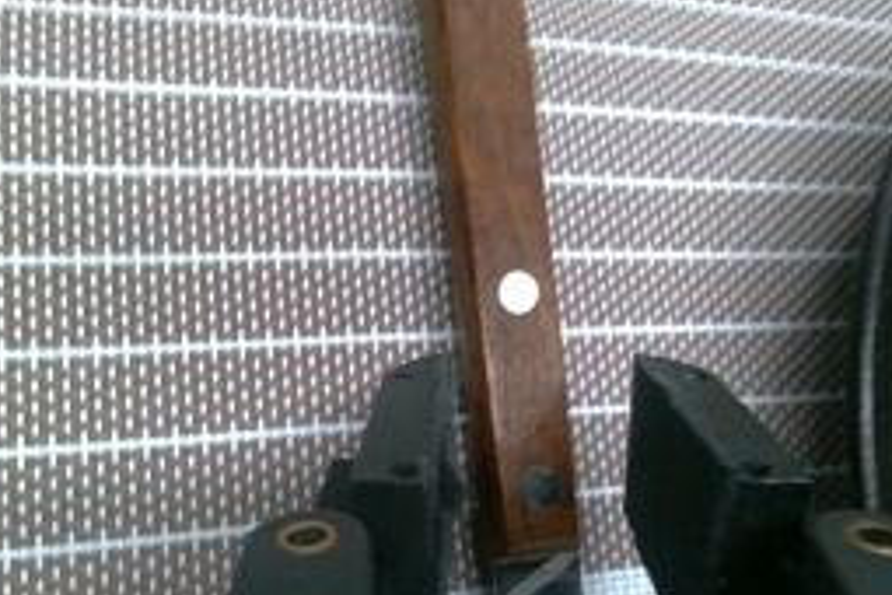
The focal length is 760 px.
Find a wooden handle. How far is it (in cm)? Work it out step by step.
Pixel: (529, 400)
Endpoints: (460, 276), (550, 265)
Size in pixels = √((550 - 460)² + (276 - 265)²) = 91 px
True size ≈ 1.2 cm
Depth = focal length × true size / size in pixels = 760 × 1.2 / 91 = 10.0 cm
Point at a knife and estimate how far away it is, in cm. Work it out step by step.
Pixel: (477, 50)
Endpoints: (471, 414), (565, 404)
Size in pixels = √((565 - 471)² + (414 - 404)²) = 95 px
True size ≈ 1.2 cm
Depth = focal length × true size / size in pixels = 760 × 1.2 / 95 = 9.6 cm
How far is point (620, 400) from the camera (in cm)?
12.2
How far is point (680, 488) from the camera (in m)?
0.08
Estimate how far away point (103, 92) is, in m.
0.11
